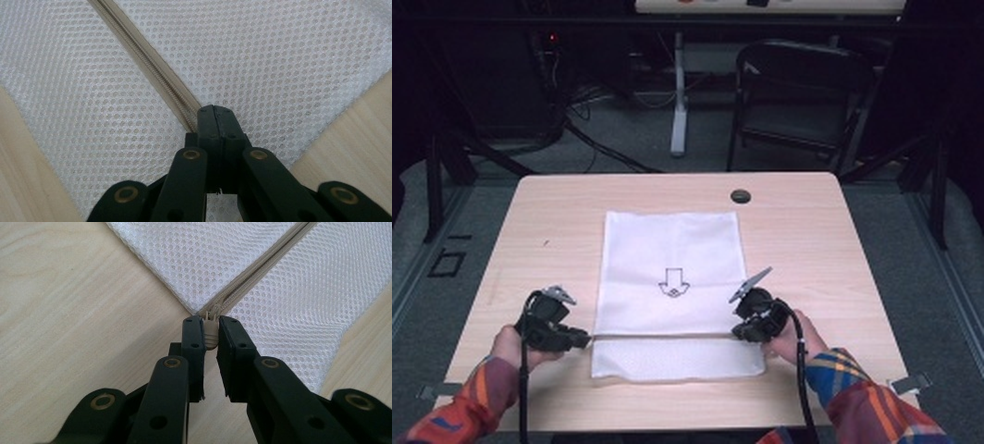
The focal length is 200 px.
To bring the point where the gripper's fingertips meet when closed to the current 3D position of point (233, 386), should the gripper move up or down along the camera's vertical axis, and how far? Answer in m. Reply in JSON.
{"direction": "down", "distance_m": 0.019}

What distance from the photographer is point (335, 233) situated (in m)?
0.161

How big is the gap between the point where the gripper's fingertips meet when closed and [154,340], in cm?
3.8

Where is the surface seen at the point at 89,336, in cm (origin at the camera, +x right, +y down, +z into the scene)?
(-6.3, 0.2, 11.7)

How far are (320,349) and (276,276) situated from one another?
0.194 ft

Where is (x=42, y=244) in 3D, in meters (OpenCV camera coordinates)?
(-0.092, -0.053, 0.118)

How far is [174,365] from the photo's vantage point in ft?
0.240

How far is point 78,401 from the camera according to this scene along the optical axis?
111 mm

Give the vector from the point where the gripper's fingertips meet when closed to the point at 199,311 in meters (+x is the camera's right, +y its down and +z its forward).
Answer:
(-0.008, -0.015, 0.011)

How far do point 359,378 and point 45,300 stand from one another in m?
0.220

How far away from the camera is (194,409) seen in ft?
0.406

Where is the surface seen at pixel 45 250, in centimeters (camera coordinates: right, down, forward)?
(-8.9, -4.9, 11.8)

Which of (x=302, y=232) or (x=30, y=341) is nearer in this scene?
(x=30, y=341)

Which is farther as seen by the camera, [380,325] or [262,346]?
[380,325]

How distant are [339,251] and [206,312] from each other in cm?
13.2

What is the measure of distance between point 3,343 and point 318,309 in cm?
20.4

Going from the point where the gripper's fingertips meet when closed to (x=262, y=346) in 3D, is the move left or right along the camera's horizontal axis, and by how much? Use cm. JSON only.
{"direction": "right", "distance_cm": 3.2}

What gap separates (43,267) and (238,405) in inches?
5.73

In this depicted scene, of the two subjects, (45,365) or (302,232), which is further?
(302,232)

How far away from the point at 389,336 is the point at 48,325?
246 mm

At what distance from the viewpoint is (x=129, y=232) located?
128mm

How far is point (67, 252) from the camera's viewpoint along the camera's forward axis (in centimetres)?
12.1

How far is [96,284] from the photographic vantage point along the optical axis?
0.122m

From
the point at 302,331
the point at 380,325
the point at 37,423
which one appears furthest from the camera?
the point at 380,325

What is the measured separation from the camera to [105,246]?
0.412ft

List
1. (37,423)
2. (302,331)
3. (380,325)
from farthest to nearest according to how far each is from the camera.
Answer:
(380,325) > (302,331) > (37,423)

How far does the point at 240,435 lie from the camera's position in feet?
0.418
